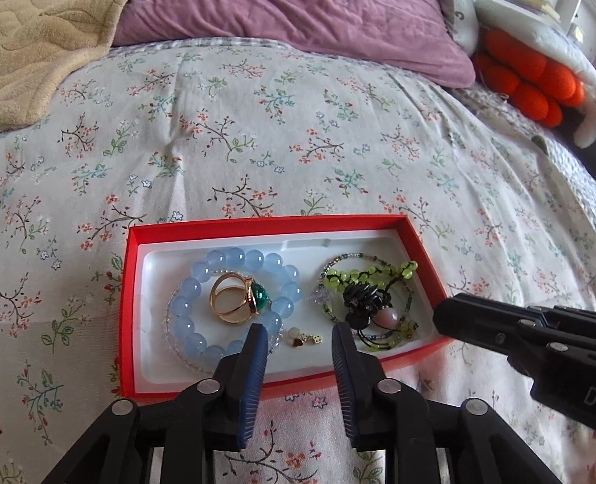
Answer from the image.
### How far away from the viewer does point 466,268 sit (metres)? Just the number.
0.242

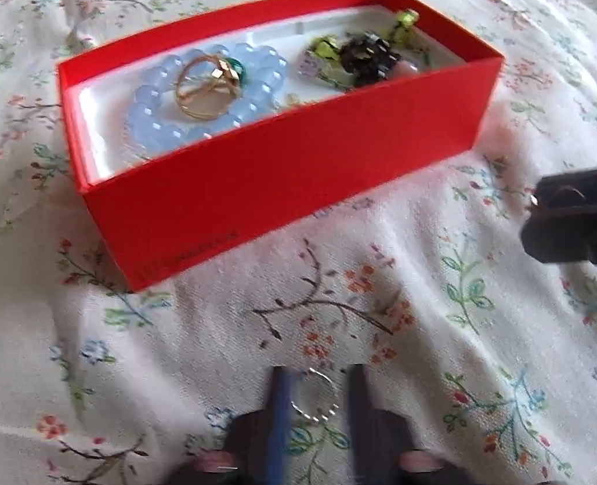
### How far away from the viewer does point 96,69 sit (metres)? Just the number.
0.168

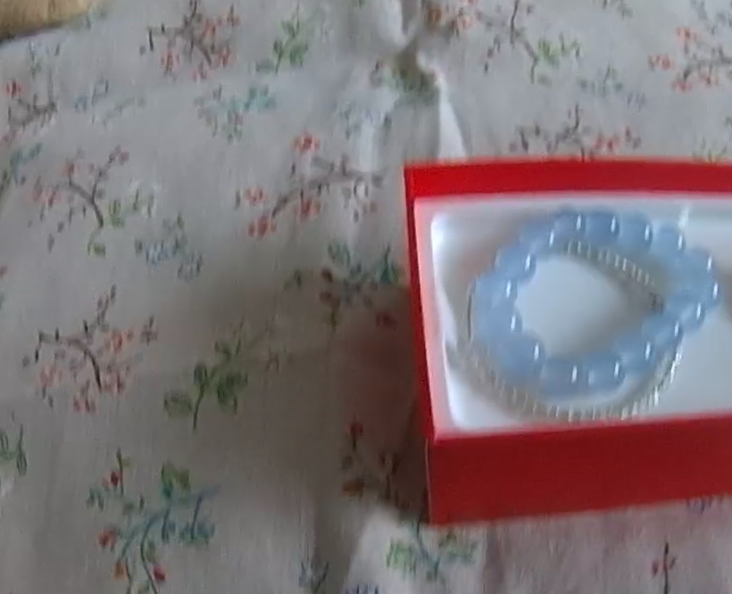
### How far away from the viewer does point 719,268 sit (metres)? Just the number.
0.188

